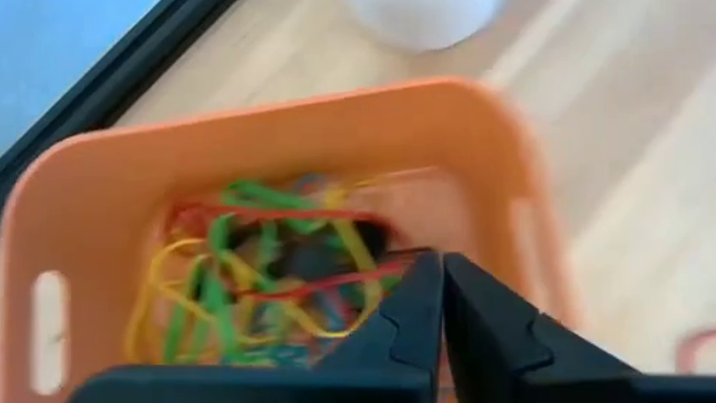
Of the spot at <685, 57> and the bin near <280, 132>, the more remote from the camera is the spot at <685, 57>.
A straight line from the bin near <280, 132> to the spot at <438, 71> would be 11.0 centimetres long.
How much farther the spot at <334, 284> is than the spot at <334, 356> from the camera: 14.8 centimetres.
The spot at <517, 219> is at a depth of 18.5 centimetres.
A straight line from the spot at <685, 57> to the spot at <334, 356> would be 28.3 centimetres long.
The distance from the camera to the spot at <438, 71> comes out to 25.9 centimetres.
